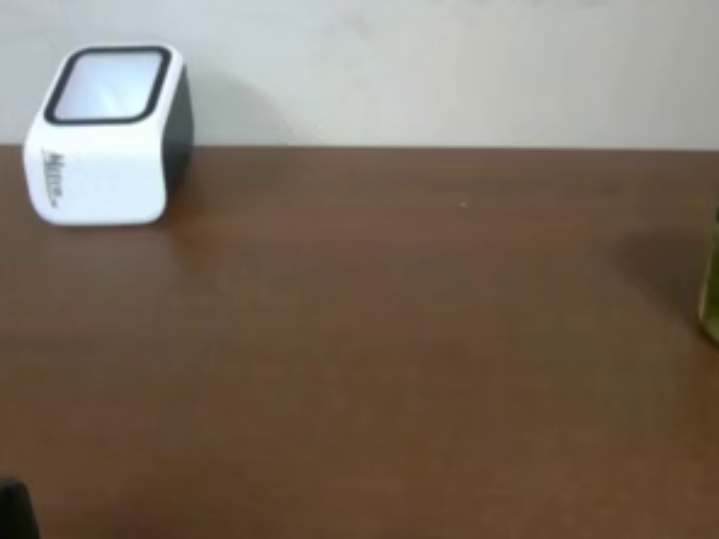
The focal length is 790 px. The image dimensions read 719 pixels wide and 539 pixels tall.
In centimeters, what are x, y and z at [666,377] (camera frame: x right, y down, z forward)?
(15.0, 5.2, 37.4)

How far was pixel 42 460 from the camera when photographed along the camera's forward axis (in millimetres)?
359

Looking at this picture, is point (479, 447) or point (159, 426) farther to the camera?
point (159, 426)

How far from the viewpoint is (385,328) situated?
0.42m

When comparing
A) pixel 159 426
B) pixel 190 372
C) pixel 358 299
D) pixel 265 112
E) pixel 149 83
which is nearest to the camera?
pixel 159 426

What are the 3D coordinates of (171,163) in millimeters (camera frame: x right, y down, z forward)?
(-126, -72, 546)

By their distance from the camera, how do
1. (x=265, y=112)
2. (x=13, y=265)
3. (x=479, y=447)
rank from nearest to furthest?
(x=479, y=447)
(x=13, y=265)
(x=265, y=112)

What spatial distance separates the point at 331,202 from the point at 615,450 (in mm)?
284

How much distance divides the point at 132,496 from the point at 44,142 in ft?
0.90

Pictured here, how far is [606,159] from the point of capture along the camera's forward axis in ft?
1.94

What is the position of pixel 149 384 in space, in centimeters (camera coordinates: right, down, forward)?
(-10.1, 5.6, 39.8)

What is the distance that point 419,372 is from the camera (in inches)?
15.43

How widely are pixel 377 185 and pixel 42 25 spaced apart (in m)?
0.29

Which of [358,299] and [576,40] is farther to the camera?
[576,40]

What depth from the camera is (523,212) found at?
528mm

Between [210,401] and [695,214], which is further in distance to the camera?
[695,214]

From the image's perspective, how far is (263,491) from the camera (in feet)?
1.09

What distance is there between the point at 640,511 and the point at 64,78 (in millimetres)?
469

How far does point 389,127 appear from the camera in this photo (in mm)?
627

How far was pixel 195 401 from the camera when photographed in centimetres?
38.5

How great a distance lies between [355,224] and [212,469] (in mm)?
221

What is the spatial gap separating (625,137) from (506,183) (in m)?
0.12

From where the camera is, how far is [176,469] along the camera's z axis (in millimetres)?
348
